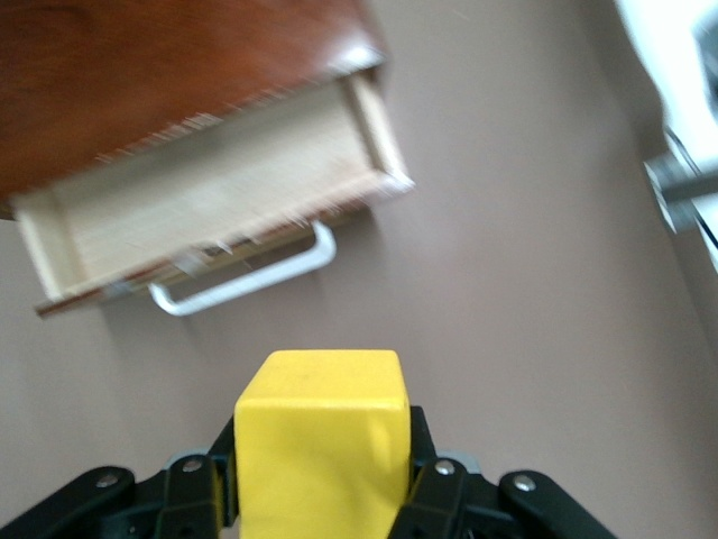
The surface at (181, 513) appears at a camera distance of 9.2 centimeters.
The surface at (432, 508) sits 9.5 centimeters from the camera.
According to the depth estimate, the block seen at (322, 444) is 12.3 centimeters from the camera.
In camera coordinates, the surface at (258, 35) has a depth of 33.4 centimeters.
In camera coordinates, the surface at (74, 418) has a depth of 54.4 centimeters.
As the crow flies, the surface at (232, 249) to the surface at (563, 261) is 41.4 centimeters.
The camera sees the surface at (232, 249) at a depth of 37.8 centimeters.
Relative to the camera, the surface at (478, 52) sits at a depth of 55.6 centimeters.
